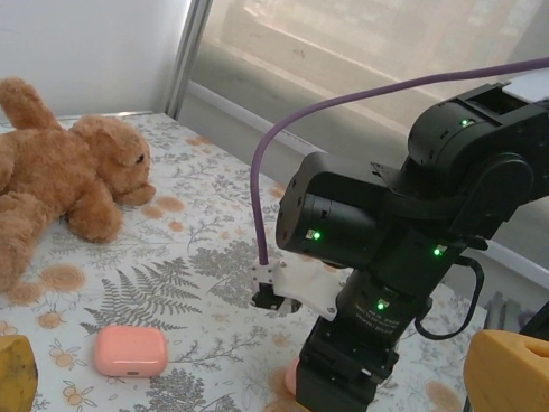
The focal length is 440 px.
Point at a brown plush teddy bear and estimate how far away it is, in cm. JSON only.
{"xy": [42, 171], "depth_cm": 45.7}
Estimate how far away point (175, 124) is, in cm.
91.1
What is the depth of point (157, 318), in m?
0.425
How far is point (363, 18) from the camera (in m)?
0.797
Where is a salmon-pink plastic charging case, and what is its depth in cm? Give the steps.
Pixel: (129, 350)
Opposite edges: (95, 349), (166, 352)
Size in pixels = √((166 - 95)² + (352 - 349)²) = 71 px
Actual size ≈ 5.6 cm
Depth = focal length · actual size / size in pixels = 440 · 5.6 / 71 = 34.7 cm
